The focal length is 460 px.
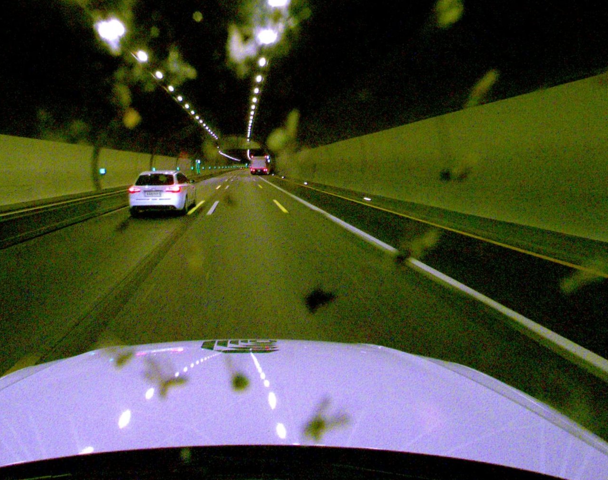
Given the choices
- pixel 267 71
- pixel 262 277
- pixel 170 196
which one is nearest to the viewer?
pixel 262 277

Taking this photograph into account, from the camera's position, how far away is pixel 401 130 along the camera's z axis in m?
19.1

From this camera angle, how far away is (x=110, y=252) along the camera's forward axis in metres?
8.03

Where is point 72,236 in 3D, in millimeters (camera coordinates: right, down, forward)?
(-5258, -40, 9937)

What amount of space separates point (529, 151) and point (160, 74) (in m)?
22.2

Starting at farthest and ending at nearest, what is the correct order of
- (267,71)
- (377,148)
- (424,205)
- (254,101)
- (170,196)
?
1. (254,101)
2. (267,71)
3. (377,148)
4. (424,205)
5. (170,196)

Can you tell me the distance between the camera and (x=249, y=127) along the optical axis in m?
69.3

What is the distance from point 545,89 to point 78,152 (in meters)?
25.0

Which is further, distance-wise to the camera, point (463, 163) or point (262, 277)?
point (463, 163)

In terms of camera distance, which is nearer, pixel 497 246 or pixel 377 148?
pixel 497 246

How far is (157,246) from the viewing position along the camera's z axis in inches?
340

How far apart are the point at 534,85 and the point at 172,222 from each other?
9.36 meters

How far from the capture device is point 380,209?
52.6ft

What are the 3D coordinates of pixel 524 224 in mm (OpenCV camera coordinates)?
(4825, -431, 11355)

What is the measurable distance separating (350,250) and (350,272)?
189cm

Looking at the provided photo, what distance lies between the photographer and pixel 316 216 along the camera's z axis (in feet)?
46.2

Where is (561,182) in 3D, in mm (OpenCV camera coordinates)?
(5212, -1243, 10433)

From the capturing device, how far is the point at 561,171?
34.4ft

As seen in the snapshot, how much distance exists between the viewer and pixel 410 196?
59.9ft

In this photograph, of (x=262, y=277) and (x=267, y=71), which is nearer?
(x=262, y=277)

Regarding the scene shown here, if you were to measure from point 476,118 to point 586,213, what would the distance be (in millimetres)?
4667

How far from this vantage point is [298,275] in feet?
21.6

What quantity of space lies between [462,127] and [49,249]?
11.8 metres
